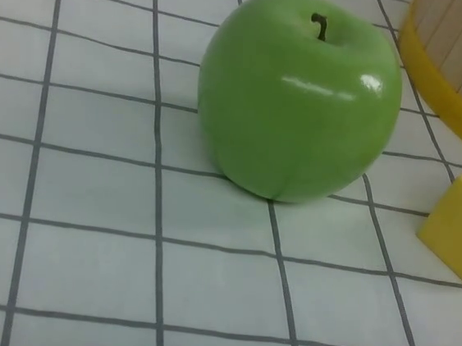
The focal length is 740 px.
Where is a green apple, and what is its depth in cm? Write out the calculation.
Position in the image: (299, 69)
Edges: (249, 191), (340, 8)
Span in pixels = sqrt((340 - 249)**2 + (191 - 8)**2) = 204 px
Actual span ~ 7.8 cm
Distance from the camera = focal length * actual span / span in pixels = 740 * 7.8 / 204 = 28.3 cm
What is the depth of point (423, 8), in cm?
40.9
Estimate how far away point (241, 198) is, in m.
0.301
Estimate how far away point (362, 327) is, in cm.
27.2
